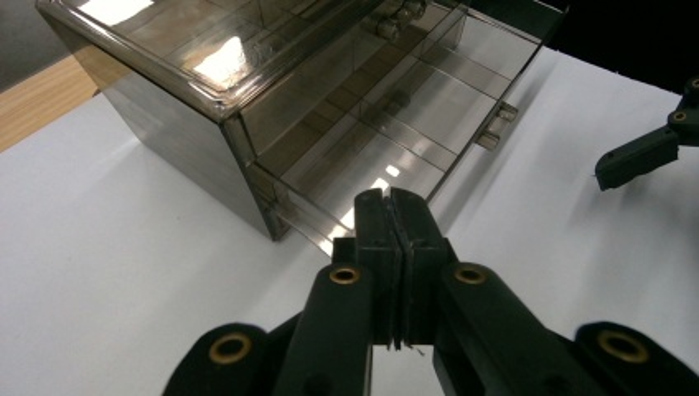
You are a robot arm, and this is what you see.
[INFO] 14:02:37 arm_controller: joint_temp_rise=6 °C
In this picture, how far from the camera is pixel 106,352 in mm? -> 183
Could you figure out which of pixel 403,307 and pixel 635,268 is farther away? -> pixel 635,268
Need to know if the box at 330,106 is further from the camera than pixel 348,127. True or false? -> false
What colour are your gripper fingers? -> Black
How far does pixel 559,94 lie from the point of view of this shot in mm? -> 279
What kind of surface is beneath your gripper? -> A plain white surface
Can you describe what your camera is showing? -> Your closed black gripper is in front of a see-through smoky plastic box with an open drawer, on a white surface, with part of another black gripper at the right.
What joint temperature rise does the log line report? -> The log reports a joint temperature rise of 6 °C.
